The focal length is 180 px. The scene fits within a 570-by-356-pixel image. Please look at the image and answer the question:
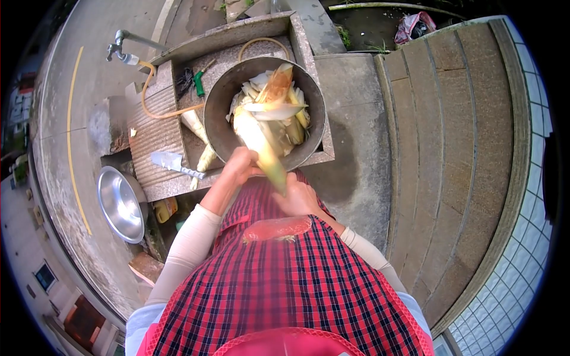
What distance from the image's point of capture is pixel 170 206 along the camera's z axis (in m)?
1.002

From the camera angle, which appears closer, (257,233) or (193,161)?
(257,233)

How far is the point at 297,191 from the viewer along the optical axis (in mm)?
369

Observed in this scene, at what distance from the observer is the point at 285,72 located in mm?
378

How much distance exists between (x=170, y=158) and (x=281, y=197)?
47.8 centimetres

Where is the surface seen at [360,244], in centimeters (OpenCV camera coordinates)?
(17.3, 13.9, 33.8)

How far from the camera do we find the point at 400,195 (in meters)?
1.199

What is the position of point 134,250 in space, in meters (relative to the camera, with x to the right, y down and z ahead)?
(-0.772, 0.391, 0.697)

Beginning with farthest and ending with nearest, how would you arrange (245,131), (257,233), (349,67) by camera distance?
(349,67)
(245,131)
(257,233)

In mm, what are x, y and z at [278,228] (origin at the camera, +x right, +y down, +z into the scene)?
(1, 91, 317)

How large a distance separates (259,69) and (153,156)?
519 mm

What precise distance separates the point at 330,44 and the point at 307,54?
0.887 meters

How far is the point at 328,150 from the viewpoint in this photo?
0.626 metres

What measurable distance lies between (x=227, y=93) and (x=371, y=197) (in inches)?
50.90

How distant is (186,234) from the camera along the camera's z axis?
0.308 metres

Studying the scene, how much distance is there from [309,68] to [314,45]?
88.3 centimetres

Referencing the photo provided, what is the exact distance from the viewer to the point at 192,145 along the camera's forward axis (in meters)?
0.788

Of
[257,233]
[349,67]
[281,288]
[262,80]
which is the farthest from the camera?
[349,67]

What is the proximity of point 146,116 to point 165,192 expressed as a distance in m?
0.320

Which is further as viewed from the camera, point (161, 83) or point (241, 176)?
point (161, 83)

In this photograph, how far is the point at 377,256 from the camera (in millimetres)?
324

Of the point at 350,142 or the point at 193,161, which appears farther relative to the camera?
the point at 350,142

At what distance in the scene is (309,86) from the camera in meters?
0.441
